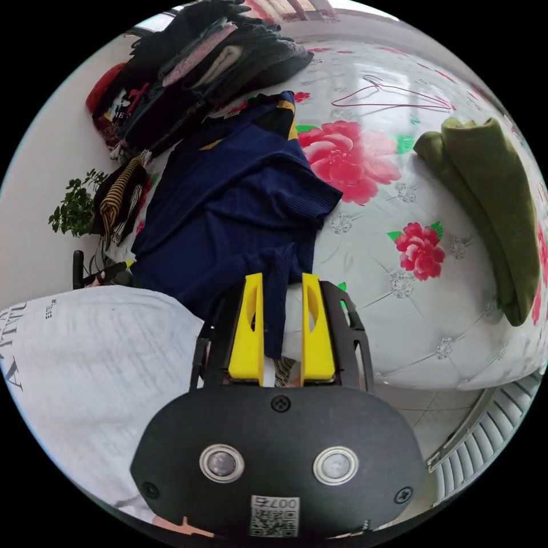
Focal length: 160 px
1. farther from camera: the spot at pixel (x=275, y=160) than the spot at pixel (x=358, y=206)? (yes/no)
yes
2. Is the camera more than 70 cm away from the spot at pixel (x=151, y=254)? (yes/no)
no
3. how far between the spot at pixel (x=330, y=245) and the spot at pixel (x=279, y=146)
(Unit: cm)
20.4 cm
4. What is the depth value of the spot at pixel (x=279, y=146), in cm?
22.8 cm
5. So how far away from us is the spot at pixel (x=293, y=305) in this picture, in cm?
21.4 cm
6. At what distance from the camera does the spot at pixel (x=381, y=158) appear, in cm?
17.5 cm
